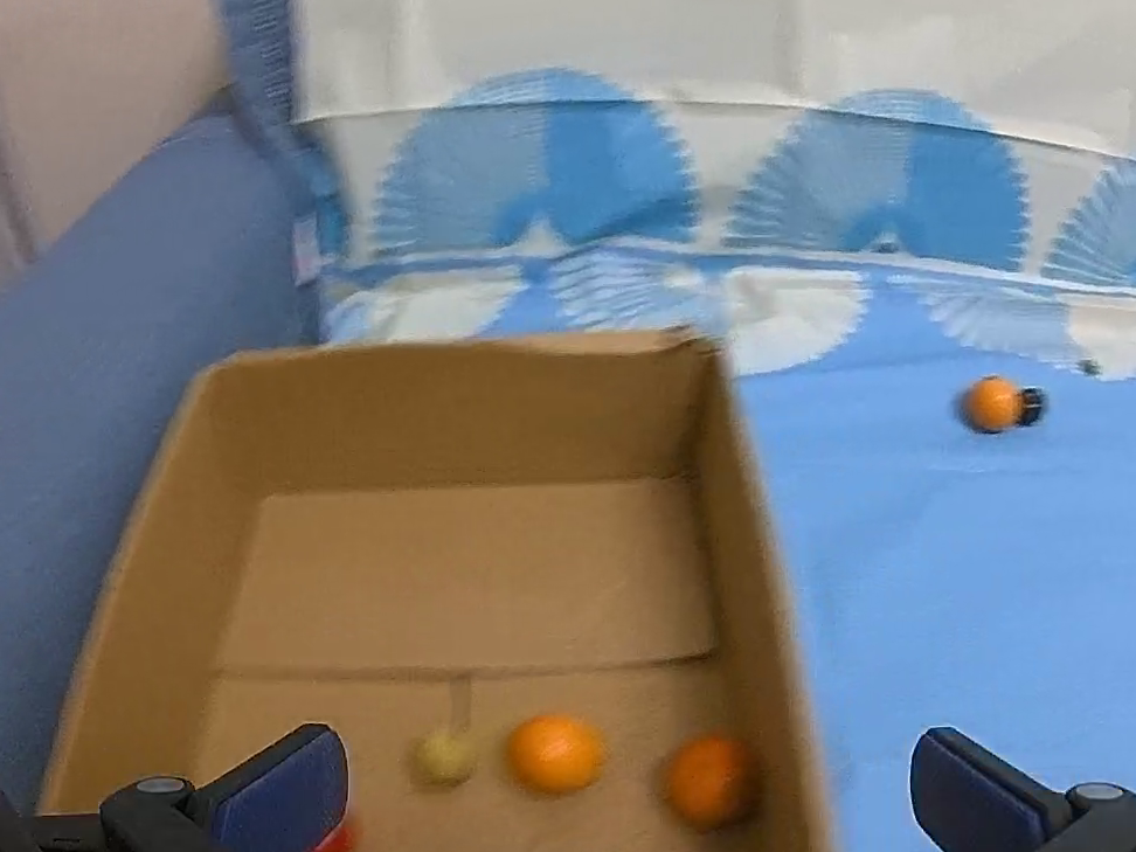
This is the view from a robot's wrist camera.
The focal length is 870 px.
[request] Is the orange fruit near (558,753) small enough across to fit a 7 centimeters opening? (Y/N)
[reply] Y
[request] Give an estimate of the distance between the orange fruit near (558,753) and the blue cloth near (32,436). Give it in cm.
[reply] 31.4
